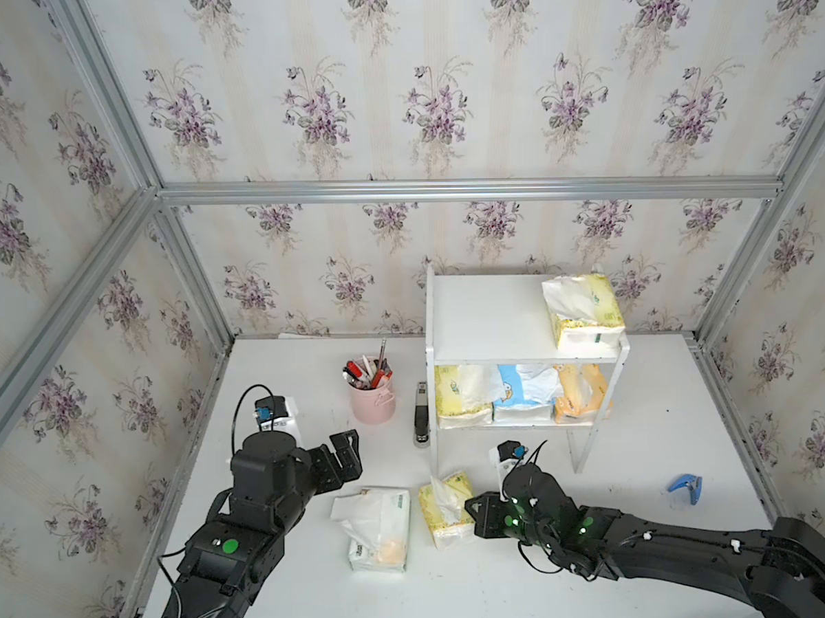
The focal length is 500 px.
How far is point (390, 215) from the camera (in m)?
1.032
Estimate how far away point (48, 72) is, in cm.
71.8
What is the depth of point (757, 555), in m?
0.474
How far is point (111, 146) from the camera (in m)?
0.849
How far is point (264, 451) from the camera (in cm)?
54.4
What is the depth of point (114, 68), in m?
0.801
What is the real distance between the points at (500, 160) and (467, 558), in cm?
73.5
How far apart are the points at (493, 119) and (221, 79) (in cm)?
46.0
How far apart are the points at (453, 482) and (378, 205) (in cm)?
57.3
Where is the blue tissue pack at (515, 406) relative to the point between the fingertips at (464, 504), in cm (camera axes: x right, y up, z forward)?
8.3, 16.5, -1.2
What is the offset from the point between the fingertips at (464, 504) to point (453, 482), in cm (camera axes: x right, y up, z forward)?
-1.8, 2.9, 3.7
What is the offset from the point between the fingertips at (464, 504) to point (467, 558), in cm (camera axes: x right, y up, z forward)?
0.6, -10.2, 3.0
